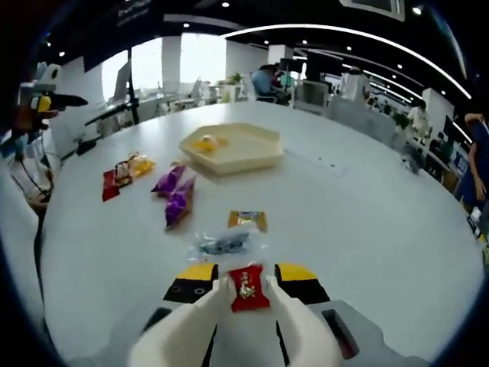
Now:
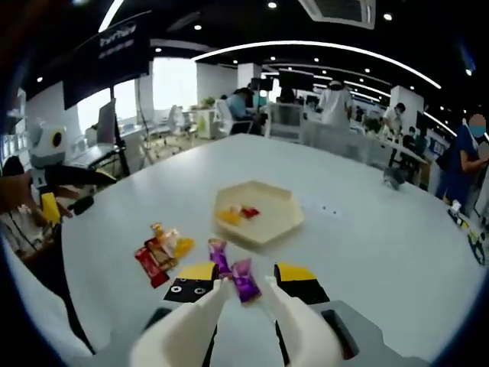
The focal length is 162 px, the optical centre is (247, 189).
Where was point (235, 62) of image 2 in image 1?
[266, 42]
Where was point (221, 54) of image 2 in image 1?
[252, 33]
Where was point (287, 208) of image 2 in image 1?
[273, 149]
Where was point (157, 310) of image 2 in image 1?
on the gripper
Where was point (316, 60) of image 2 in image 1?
[349, 48]
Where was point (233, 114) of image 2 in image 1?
[256, 88]
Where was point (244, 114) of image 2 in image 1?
[268, 90]
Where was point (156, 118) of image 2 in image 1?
[181, 90]
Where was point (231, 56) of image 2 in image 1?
[262, 37]
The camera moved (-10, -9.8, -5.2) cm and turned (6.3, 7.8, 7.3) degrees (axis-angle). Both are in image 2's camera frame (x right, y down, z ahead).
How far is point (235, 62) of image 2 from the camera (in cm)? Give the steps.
Match in image 1: (266, 42)
Lens distortion: too large to triangulate
Depth by eye ~ 494.1 cm
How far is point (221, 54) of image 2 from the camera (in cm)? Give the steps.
Match in image 1: (252, 33)
Lens distortion: too large to triangulate
Depth by eye ~ 420.5 cm
